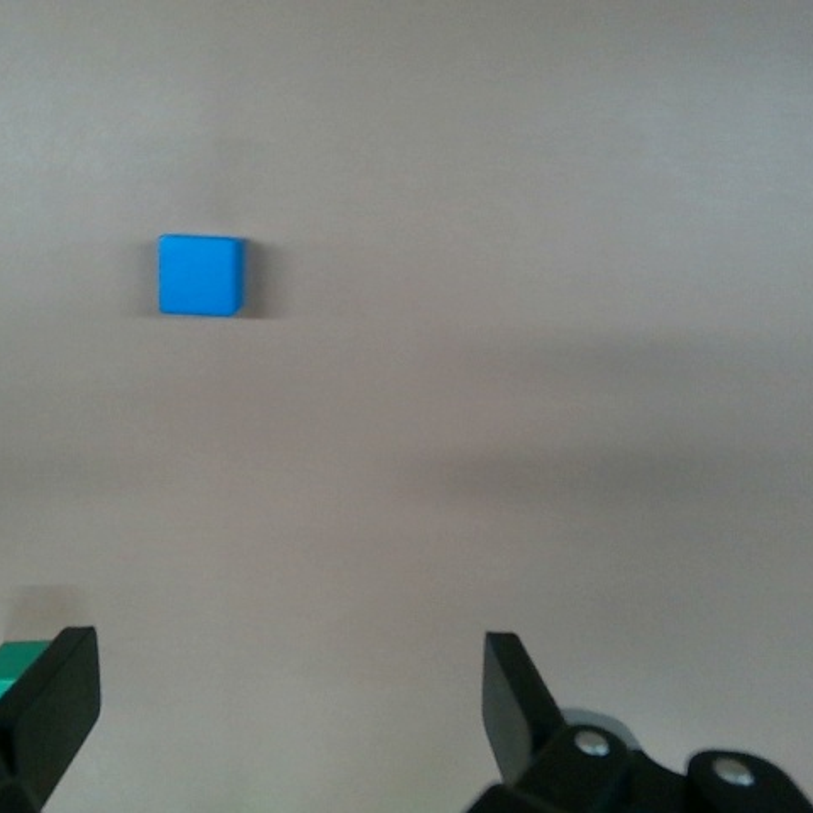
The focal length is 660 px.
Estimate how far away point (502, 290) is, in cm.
46.0
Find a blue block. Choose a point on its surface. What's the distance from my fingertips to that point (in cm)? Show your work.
Where the fingertips would meet: at (298, 647), depth ≈ 16.4 cm
Blue block: at (199, 266), depth ≈ 41.3 cm
Forward = object depth − fingertip depth = 41.3 − 16.4 = 24.9 cm
Right of the fingertips ≈ -7.9 cm
Down from the fingertips ≈ -14.9 cm
Total distance = √(forward² + right² + down²) = √(24.9² + (-7.9)² + (-14.9)²) = 30.1 cm
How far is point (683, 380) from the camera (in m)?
0.48
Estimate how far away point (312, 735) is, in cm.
57.0
